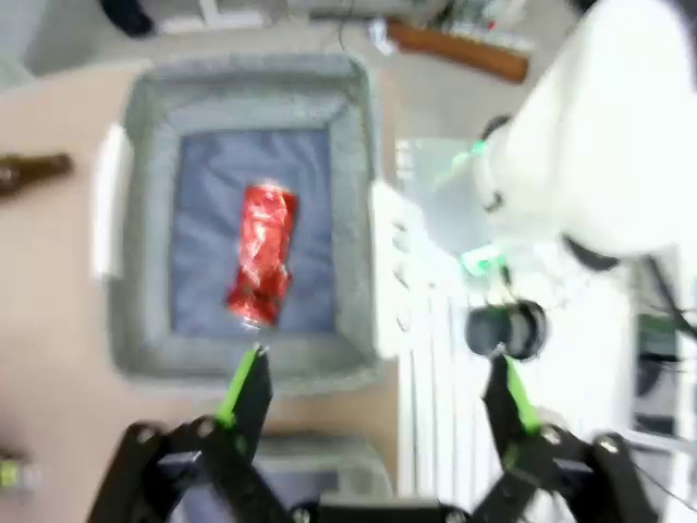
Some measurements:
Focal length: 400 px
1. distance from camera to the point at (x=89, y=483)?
13 in or so.
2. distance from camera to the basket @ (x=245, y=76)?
13 in or so.
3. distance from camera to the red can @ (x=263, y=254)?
13 in or so.
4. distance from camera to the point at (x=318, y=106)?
15 in or so.
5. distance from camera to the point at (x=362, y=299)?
14 in or so.
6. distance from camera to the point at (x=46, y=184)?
14 in or so.
